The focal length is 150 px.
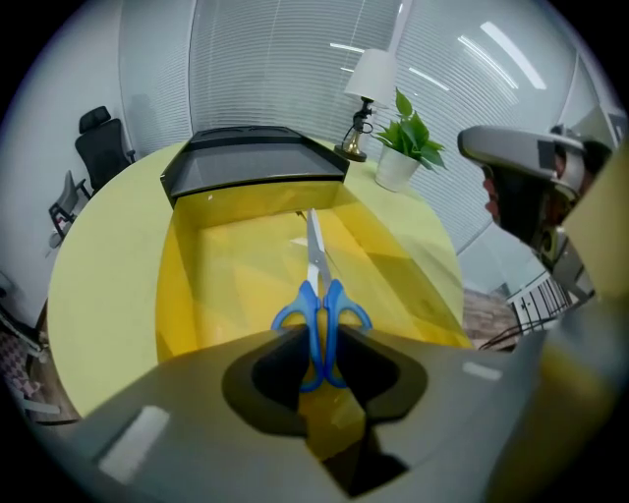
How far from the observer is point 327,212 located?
21.3 centimetres

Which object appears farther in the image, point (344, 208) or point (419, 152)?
point (419, 152)

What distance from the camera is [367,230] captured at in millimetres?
172

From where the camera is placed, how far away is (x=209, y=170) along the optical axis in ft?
0.457

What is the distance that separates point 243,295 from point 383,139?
1.330 ft

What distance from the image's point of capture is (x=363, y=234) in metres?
0.178

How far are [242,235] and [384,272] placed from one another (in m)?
0.167

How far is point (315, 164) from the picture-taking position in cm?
18.7

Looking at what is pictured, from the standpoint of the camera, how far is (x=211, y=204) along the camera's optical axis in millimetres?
133

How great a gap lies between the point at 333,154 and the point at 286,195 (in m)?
0.092

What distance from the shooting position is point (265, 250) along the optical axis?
0.489 feet

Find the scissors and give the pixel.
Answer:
(316, 294)

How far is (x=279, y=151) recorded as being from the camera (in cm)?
20.5

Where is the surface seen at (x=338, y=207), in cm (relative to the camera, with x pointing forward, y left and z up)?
(20.4, -3.1, 6.1)

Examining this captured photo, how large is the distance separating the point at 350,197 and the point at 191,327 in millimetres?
211

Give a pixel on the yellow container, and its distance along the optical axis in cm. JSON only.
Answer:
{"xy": [221, 280], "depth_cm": 12.0}

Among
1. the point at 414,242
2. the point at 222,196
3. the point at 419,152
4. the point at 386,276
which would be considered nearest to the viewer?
the point at 222,196

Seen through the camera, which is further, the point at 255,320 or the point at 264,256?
the point at 264,256

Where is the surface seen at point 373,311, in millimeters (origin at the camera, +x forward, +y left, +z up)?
(135, -56, -60)
